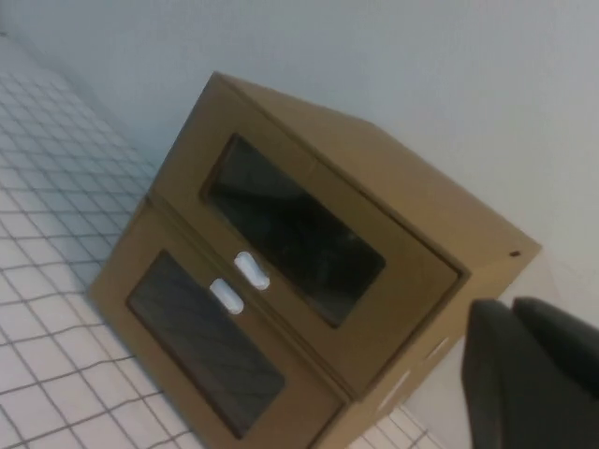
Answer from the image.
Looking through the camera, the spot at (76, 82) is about 108.9 cm away.
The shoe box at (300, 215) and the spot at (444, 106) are 35.8 cm apart.
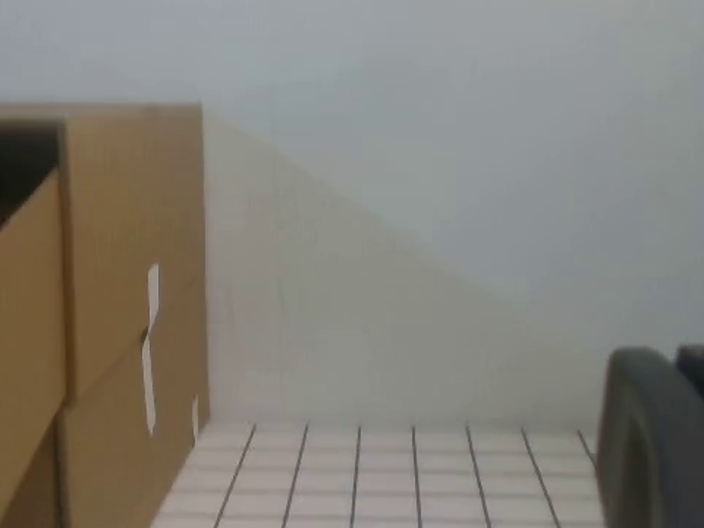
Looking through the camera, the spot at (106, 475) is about 54.2 cm away.
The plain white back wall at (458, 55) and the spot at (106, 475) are 43.6 cm apart.
